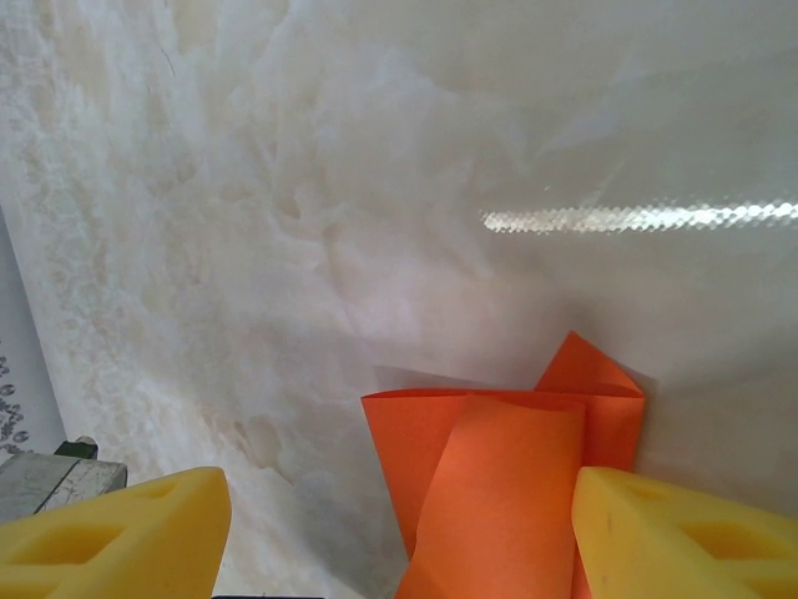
Question: left shift needed to align gripper with the orange paper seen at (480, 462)? Yes or no?
Answer: no

